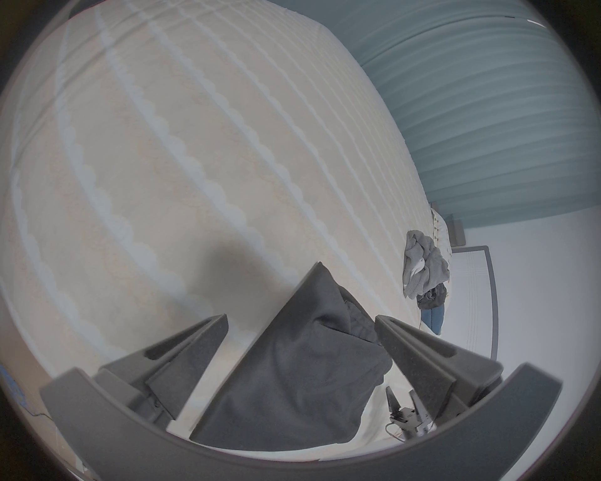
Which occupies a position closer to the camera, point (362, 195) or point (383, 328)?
point (383, 328)

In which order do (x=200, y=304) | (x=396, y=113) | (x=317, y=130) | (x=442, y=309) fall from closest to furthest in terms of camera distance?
(x=200, y=304) → (x=317, y=130) → (x=442, y=309) → (x=396, y=113)

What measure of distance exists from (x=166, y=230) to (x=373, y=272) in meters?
0.314

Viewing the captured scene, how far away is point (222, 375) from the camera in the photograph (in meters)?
0.112

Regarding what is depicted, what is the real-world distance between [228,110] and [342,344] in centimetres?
31.7

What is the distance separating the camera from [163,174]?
0.341 feet

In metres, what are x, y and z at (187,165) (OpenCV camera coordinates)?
(-0.097, -0.066, 0.117)

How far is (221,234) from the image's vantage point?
13.3 centimetres

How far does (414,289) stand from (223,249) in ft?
1.551

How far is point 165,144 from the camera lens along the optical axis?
0.104m

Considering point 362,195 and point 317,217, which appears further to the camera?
point 362,195

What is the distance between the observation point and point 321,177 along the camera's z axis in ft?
0.734

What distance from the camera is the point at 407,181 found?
0.614m

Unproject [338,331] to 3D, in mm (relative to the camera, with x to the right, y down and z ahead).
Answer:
(48, 112, 184)

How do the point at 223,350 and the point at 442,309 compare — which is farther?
the point at 442,309

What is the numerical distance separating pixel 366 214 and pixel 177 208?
0.291 m

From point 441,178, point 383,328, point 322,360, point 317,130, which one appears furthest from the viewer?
point 441,178

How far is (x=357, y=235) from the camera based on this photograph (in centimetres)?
26.7

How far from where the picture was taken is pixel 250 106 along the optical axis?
0.160 m

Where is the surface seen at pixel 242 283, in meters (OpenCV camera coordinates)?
(-0.052, 0.038, 0.140)

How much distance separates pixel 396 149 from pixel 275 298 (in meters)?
0.771

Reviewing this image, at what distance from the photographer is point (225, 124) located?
0.459ft

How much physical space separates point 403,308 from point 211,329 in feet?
1.645
